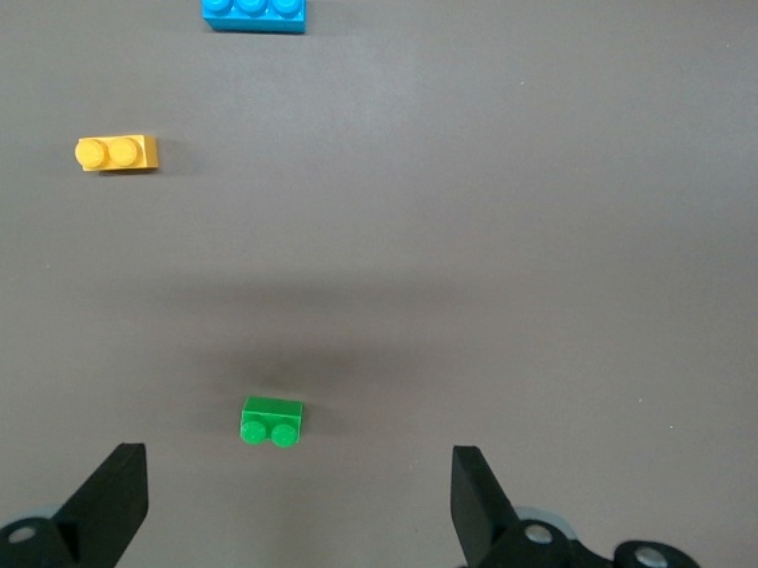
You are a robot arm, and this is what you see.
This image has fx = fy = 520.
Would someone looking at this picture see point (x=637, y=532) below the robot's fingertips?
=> Yes.
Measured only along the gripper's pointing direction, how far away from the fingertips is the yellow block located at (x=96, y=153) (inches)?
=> The yellow block located at (x=96, y=153) is 13.0 in ahead.
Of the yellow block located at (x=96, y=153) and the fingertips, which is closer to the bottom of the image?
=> The fingertips are closer to the bottom edge than the yellow block located at (x=96, y=153).
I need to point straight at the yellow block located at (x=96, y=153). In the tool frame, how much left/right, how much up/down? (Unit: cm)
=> To center the yellow block located at (x=96, y=153) on the tool axis, the gripper moves 21.2 cm left and 13.6 cm up.
